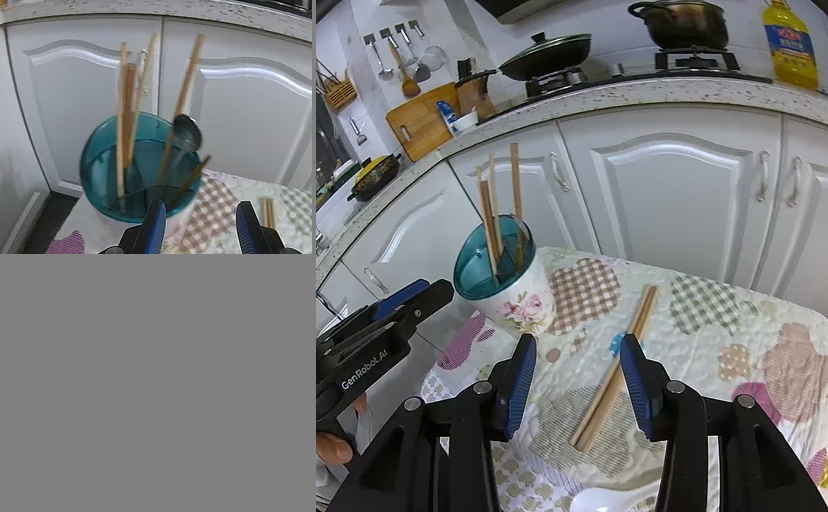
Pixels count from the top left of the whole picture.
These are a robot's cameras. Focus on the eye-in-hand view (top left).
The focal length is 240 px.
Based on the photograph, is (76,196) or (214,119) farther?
(76,196)

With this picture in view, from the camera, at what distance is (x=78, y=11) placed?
1.525ft

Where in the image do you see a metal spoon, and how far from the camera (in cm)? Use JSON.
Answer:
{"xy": [188, 133], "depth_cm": 23.9}

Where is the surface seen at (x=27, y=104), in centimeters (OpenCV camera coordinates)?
(-40.1, -7.6, 68.1)

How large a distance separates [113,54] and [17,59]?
308 mm

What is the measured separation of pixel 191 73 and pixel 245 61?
0.907ft

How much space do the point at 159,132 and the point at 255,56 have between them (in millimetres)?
304

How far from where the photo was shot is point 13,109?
0.664m

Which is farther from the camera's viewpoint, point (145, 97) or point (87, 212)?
point (145, 97)

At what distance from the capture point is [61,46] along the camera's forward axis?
1.788 ft

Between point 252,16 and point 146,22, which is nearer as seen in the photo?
point 252,16

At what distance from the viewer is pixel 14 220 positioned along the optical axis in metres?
0.691

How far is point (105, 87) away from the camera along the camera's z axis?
1.906 ft

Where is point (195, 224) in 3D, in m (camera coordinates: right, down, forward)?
(0.051, 0.132, 0.310)

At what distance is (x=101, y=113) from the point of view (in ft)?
2.068

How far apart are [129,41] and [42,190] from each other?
26.50 inches

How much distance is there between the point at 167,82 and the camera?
538 mm

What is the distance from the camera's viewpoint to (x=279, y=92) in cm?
47.9
